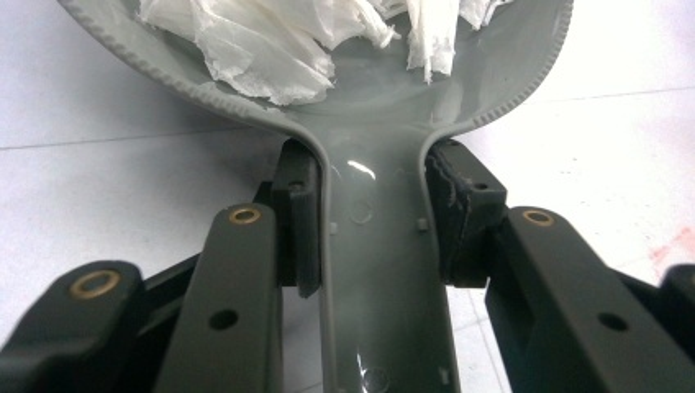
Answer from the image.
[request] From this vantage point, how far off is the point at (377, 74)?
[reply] I'd say 12.5 cm.
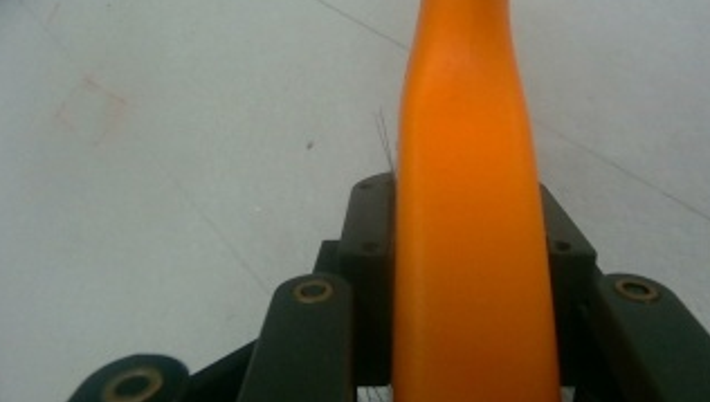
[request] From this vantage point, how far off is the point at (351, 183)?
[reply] I'd say 16.1 cm.
